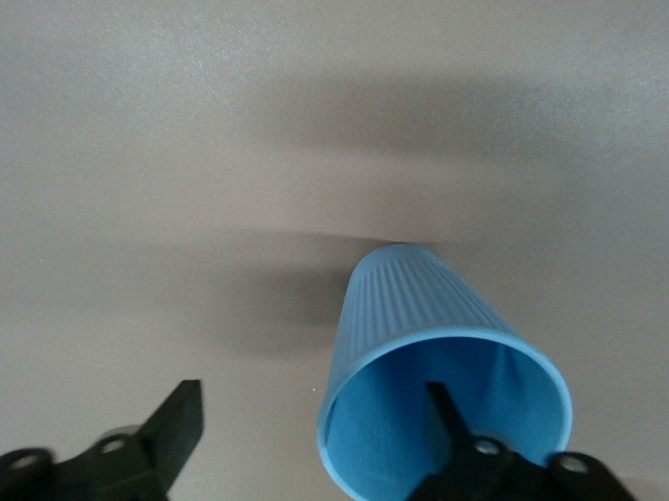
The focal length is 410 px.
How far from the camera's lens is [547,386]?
0.457ft

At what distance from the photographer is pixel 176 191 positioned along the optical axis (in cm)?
21.0

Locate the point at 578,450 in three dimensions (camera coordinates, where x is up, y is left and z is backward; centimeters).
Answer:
(-13.8, -17.0, -28.3)

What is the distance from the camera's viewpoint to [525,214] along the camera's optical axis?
0.216 m

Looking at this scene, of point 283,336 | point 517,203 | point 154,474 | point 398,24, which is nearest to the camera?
point 154,474

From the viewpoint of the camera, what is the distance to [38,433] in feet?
0.896

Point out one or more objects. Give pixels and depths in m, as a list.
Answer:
- cup [418,314]: 0.134 m

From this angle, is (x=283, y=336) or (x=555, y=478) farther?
(x=283, y=336)

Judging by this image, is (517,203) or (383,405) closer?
(383,405)

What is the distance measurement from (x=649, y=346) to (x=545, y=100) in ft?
0.560

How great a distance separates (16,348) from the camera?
0.246 meters

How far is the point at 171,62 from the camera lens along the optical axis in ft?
0.611

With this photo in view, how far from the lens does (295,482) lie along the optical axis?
0.964ft

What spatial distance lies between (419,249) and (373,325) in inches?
3.52

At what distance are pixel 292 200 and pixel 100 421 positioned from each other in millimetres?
203

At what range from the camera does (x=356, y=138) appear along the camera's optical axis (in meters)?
0.200

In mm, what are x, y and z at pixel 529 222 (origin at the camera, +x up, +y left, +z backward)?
(17, -104, -218)

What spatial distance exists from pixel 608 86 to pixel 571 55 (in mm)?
25
